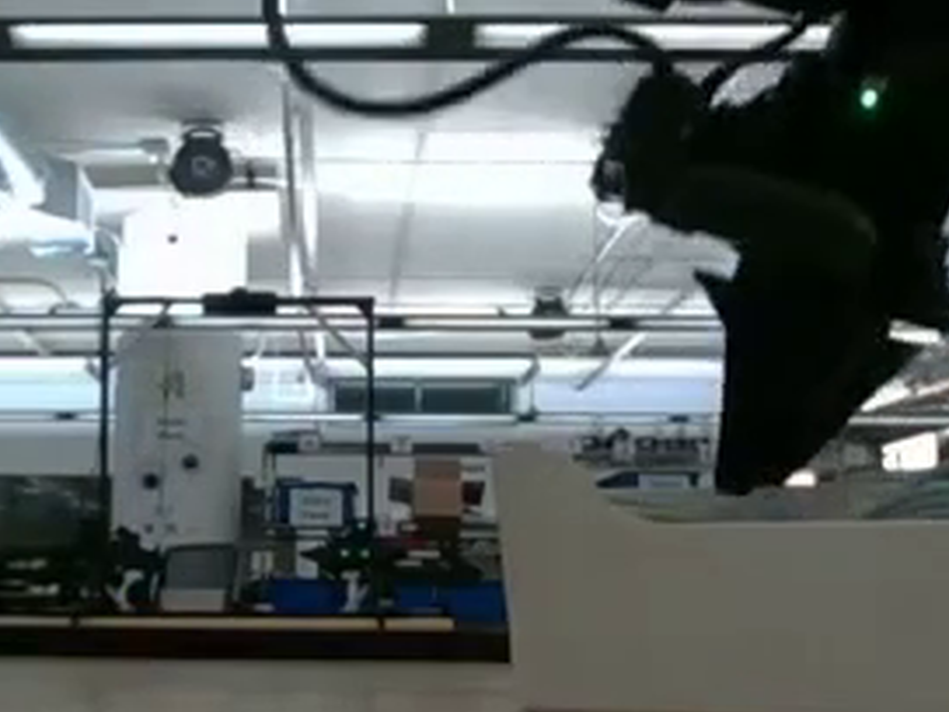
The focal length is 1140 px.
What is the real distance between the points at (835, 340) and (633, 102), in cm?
10.7
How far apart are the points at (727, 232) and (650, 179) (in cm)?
9.3
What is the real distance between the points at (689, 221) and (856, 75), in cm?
9.0
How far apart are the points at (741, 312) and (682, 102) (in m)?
0.07
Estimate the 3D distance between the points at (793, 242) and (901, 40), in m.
0.10
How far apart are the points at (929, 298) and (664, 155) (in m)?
0.15
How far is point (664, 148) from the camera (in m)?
0.39
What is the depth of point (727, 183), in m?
0.32
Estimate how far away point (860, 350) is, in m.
0.36
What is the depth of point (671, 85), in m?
0.38
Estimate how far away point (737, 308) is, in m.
0.38
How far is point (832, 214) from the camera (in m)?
0.30
